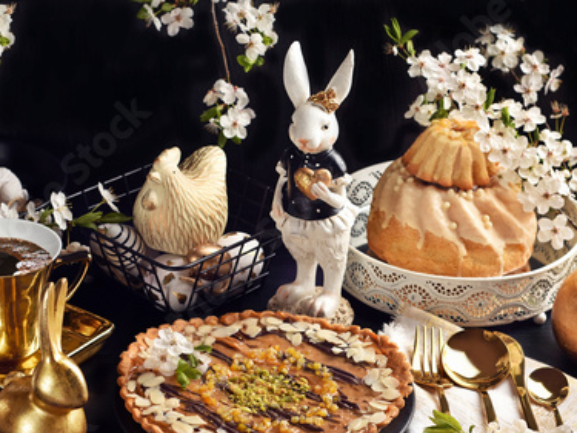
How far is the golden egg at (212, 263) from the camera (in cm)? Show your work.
Edge pixels: (185, 258), (231, 258)
Real size ≈ 5.9 cm
Size in the image = 231 - 185 = 46 px
Focal length ≈ 930 px
Depth = focal length * real size / size in the image = 930 * 5.9 / 46 = 119.3 cm
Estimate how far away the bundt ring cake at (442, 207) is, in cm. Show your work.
Edge pixels: (367, 222), (537, 222)
Real size ≈ 22.2 cm
Size in the image = 537 - 367 = 170 px
Depth = focal length * real size / size in the image = 930 * 22.2 / 170 = 121.4 cm
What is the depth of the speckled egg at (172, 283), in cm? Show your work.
Edge pixels: (172, 254), (172, 311)
Real size ≈ 7.3 cm
Size in the image = 311 - 254 = 57 px
Depth = focal length * real size / size in the image = 930 * 7.3 / 57 = 119.1 cm
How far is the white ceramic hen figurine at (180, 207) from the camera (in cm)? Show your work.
Edge pixels: (175, 147), (175, 255)
Real size ≈ 13.9 cm
Size in the image = 255 - 147 = 108 px
Depth = focal length * real size / size in the image = 930 * 13.9 / 108 = 119.7 cm
